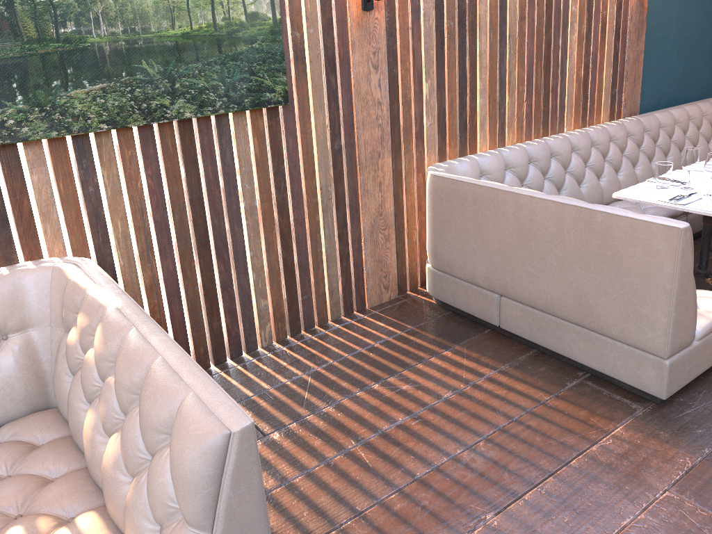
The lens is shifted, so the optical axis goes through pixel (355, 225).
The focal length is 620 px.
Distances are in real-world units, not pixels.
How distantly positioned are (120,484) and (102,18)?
6.07 feet

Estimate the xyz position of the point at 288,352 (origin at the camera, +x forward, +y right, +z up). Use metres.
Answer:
(3.45, -0.38, -0.71)

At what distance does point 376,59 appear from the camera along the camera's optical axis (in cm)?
355

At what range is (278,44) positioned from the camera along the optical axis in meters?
3.10

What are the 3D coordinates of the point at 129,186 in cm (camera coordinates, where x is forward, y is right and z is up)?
(288, -106, 18)

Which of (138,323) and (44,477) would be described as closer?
(138,323)

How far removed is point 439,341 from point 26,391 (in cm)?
205

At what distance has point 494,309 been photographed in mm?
3455

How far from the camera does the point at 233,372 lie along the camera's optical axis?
10.8 feet

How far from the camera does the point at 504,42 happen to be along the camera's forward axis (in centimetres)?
414

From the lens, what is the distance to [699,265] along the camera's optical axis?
3.73 m

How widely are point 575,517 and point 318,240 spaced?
1.96 meters

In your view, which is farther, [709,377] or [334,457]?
[709,377]

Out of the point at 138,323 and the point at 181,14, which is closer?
the point at 138,323

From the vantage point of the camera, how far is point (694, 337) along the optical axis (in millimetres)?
2768

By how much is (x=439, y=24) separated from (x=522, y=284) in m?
1.67

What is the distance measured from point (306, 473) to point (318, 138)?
1.76 metres

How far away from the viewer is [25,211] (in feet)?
8.65

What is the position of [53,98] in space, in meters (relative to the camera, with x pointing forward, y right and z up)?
(2.55, -1.25, 0.53)

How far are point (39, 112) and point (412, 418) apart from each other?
208 centimetres

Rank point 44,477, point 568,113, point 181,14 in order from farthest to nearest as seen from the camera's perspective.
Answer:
1. point 568,113
2. point 181,14
3. point 44,477

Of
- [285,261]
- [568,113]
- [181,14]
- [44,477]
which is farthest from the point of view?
[568,113]

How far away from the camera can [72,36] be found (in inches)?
100
